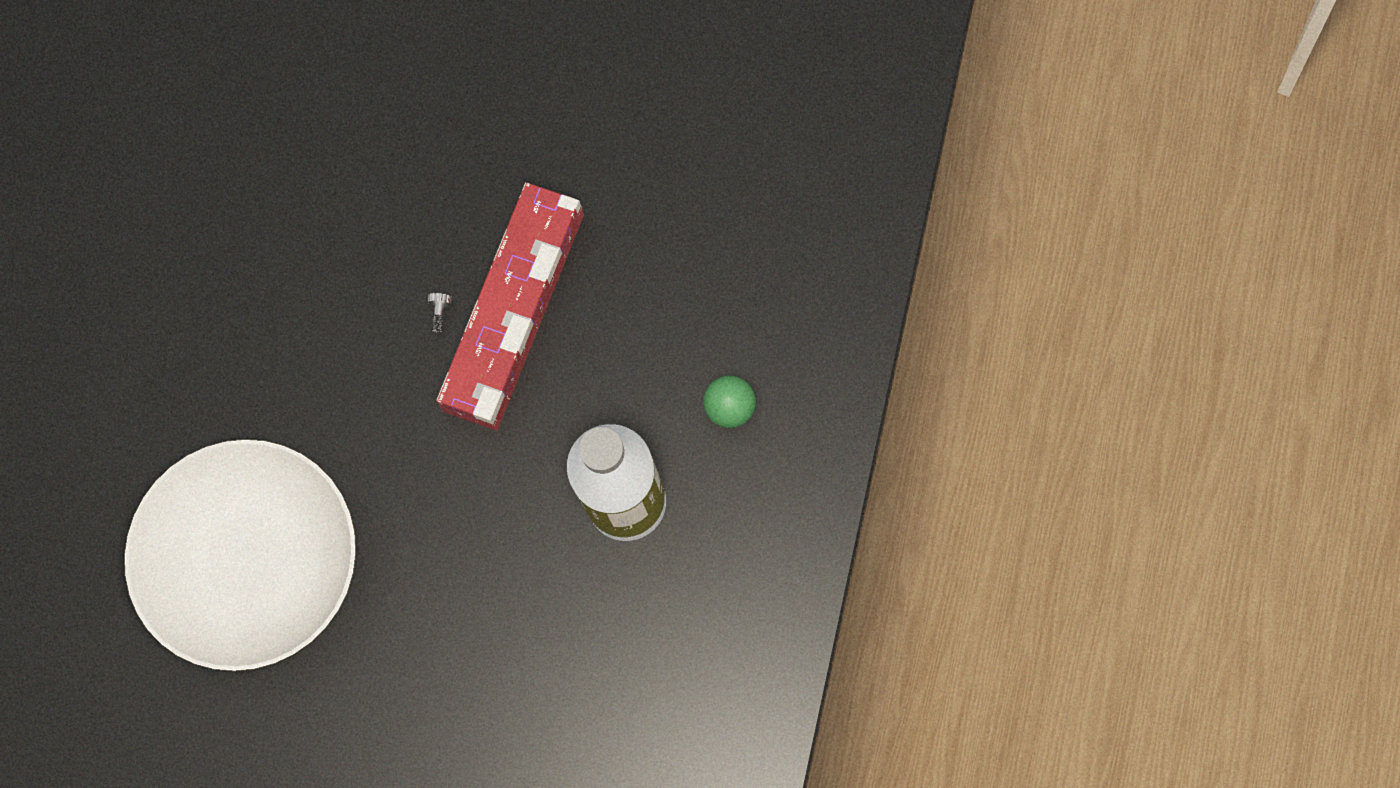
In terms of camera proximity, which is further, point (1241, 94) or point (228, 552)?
point (1241, 94)

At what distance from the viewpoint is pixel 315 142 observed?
189.4 cm

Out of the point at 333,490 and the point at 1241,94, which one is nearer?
the point at 333,490

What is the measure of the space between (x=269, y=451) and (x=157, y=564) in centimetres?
12.1

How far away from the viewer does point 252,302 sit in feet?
6.118

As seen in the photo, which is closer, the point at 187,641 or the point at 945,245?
the point at 187,641

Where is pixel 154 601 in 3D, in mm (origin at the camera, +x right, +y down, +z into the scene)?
(-409, 155, 1781)

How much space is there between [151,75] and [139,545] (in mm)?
394

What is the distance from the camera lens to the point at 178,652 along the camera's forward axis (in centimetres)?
175.4

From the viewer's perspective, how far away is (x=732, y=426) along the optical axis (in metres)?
1.794

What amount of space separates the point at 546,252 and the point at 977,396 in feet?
2.864

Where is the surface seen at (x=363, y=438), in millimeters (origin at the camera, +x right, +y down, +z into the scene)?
(-260, 34, 1832)

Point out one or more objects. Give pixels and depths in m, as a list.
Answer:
- bolt [439,309]: 1.840 m
- bowl [239,555]: 1.812 m

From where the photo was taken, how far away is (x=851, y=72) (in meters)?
1.879

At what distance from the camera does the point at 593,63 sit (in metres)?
1.895

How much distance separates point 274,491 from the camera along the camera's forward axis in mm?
1815

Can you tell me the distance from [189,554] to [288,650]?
124 mm

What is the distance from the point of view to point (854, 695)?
2509 millimetres
